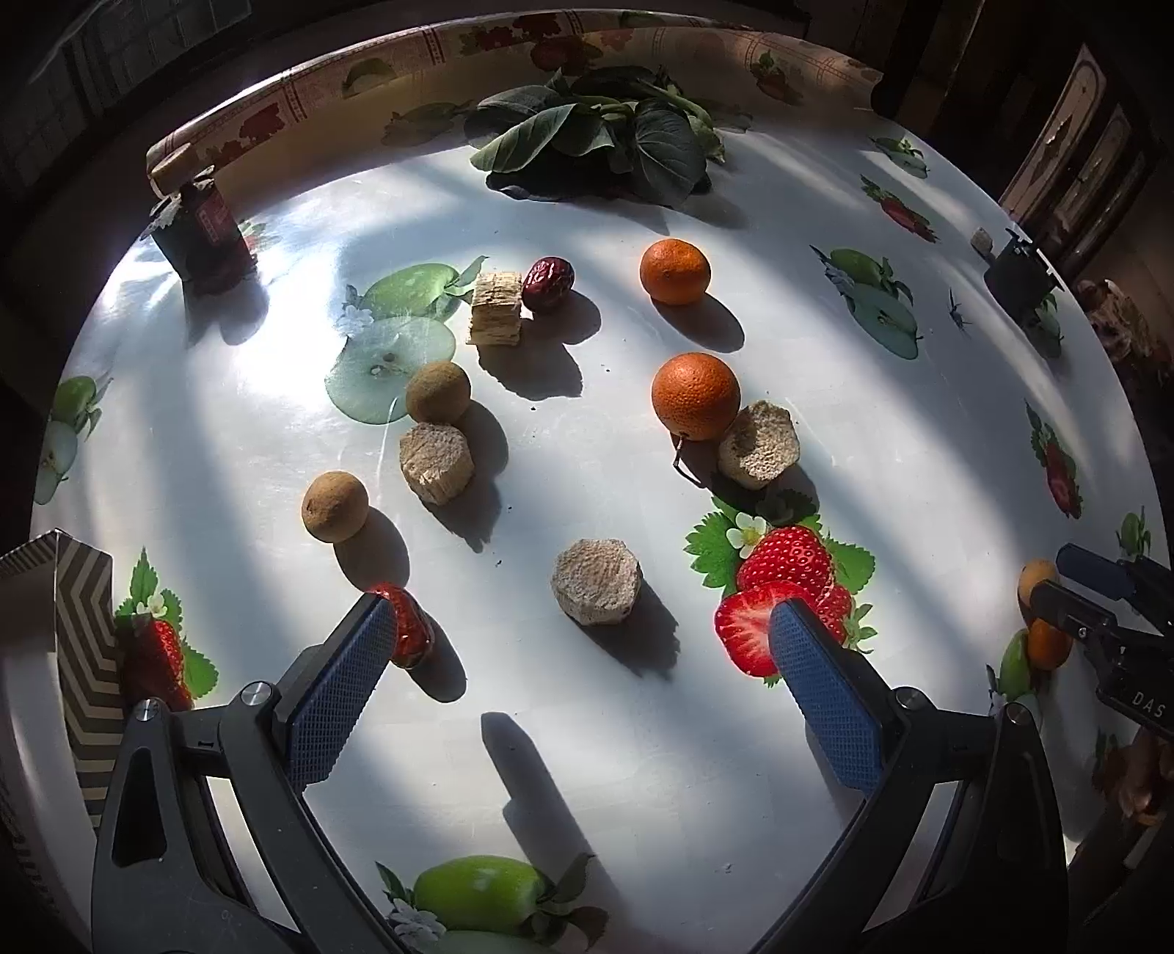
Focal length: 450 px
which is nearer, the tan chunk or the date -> the tan chunk
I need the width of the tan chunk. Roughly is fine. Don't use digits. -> twenty-eight millimetres
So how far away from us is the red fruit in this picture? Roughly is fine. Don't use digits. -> one hundred twenty-five millimetres
